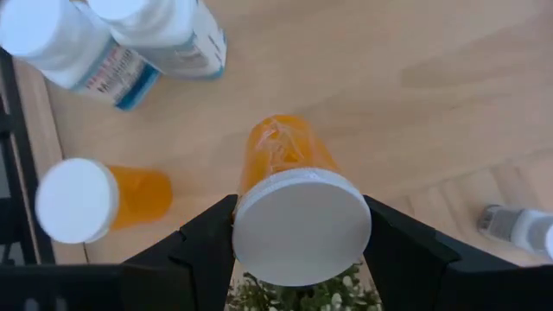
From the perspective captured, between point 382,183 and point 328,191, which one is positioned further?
point 382,183

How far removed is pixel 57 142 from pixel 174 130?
10.3cm

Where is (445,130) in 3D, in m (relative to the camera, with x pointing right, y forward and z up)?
(0.115, 0.186, 0.018)

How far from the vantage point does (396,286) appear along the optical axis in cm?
7.7

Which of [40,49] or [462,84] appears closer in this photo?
[40,49]

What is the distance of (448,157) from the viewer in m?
0.18

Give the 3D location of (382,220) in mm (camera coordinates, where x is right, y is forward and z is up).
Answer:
(33, 84, -19)

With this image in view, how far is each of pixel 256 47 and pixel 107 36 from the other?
3.87 inches

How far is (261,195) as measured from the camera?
85 millimetres

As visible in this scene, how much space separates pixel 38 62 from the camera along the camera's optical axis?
0.479 feet

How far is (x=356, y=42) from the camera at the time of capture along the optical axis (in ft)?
0.66

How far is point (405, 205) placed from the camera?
317mm

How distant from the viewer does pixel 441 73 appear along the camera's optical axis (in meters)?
0.19

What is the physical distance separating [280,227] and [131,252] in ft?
0.57

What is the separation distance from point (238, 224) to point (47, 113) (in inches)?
9.34

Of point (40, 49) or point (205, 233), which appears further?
point (40, 49)

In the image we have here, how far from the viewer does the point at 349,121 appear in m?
0.20

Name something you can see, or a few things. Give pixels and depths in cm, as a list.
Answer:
- bottle (294, 207): 8.6 cm
